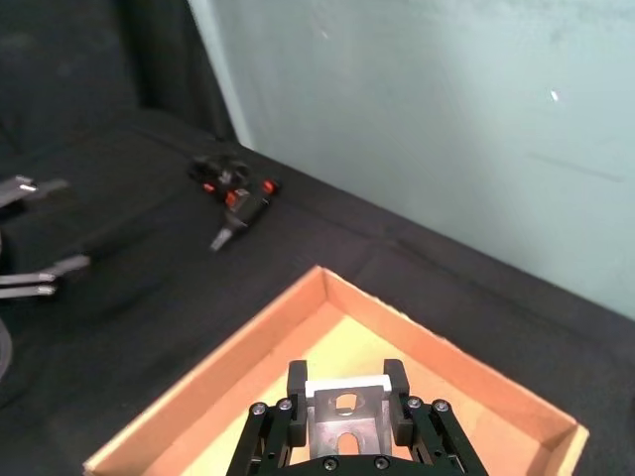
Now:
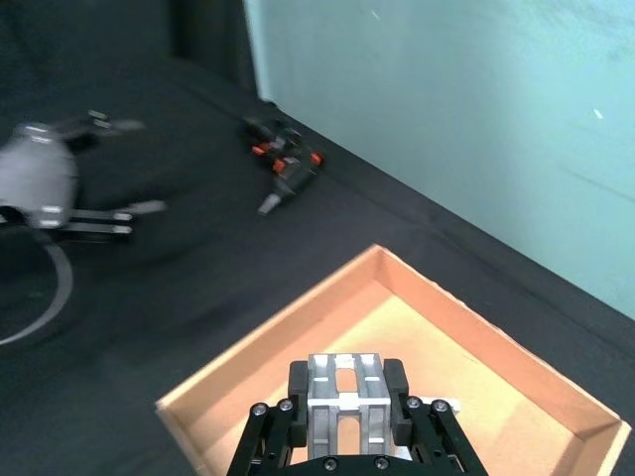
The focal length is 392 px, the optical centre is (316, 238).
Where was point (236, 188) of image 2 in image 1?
[191, 228]
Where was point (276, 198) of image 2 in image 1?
[227, 233]
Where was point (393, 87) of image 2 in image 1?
[356, 102]
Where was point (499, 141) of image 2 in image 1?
[466, 138]
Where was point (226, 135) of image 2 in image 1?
[184, 176]
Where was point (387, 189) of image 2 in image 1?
[342, 206]
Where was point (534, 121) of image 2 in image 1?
[494, 113]
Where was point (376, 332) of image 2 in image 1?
[327, 358]
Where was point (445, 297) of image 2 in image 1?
[388, 312]
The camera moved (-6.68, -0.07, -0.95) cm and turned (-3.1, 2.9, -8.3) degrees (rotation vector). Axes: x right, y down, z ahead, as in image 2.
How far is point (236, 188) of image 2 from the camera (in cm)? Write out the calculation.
In image 1: (191, 228)
Lens distortion: small
Corrected for the turn = (191, 228) rotated by (3.1, -2.9, 8.3) degrees = (173, 187)
Disparity in x = 173 − 236 = -63 px
Pixels from centre = 173 − 316 = -143 px
Depth = (focal length × move right − pixels from centre × move ahead) / disparity = (392 × (-6.68) − (-143) × (-0.95)) / (-63) = (-2618.56 − 135.85) / (-63) = -2754.41 / (-63) = 43.7 cm
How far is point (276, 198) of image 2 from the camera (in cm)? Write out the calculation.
In image 1: (227, 233)
Lens distortion: small
Corrected for the turn = (227, 233) rotated by (3.1, -2.9, 8.3) degrees = (209, 197)
Disparity in x = 209 − 276 = -67 px
Pixels from centre = 209 − 316 = -107 px
Depth = (focal length × move right − pixels from centre × move ahead) / disparity = (392 × (-6.68) − (-107) × (-0.95)) / (-67) = (-2618.56 − 101.65) / (-67) = -2720.21 / (-67) = 40.6 cm
